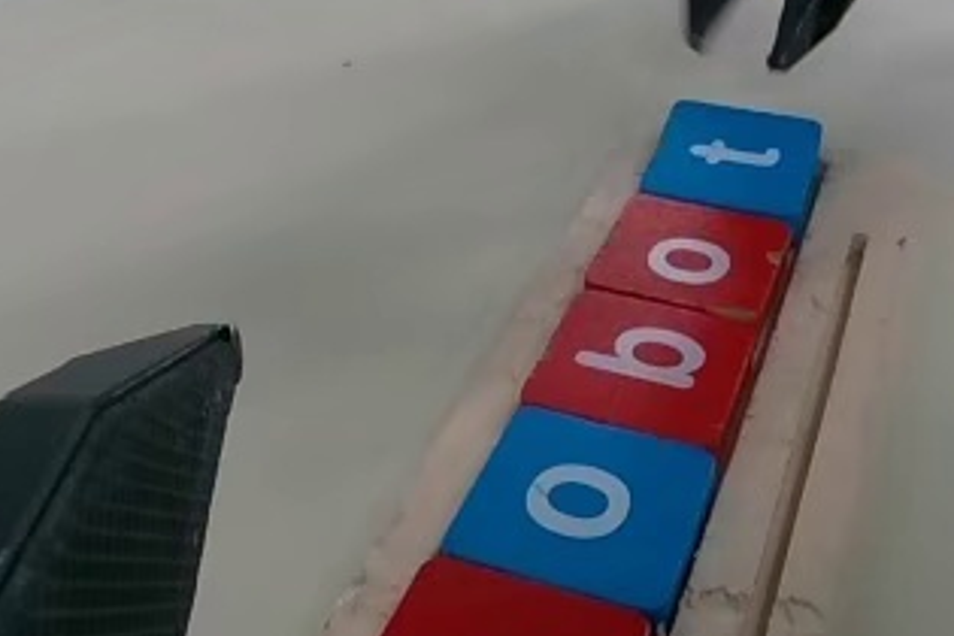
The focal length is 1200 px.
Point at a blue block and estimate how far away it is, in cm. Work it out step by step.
Pixel: (592, 507)
Edge pixels: (482, 472), (698, 542)
Size in pixels = sqrt((698 - 482)**2 + (542 - 472)**2) = 227 px
True size ~ 3.4 cm
Depth = focal length * true size / size in pixels = 1200 * 3.4 / 227 = 18.0 cm
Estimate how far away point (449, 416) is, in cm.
21.7
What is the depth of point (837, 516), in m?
0.19
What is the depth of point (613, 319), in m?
0.21
